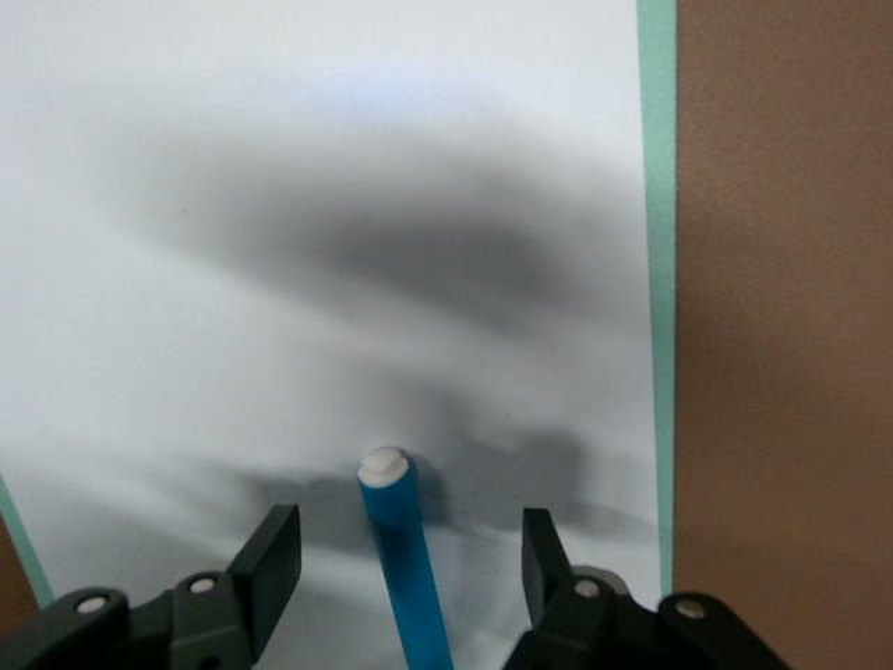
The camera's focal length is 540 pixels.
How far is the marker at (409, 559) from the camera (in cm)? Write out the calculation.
True size ≈ 1.5 cm
Endpoints: (381, 565), (429, 556)
Size in pixels = sqrt((429 - 381)^2 + (565 - 556)^2) = 49 px
Depth = focal length * true size / size in pixels = 540 * 1.5 / 49 = 16.5 cm
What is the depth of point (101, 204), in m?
0.149
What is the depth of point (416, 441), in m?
0.167
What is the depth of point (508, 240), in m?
0.149
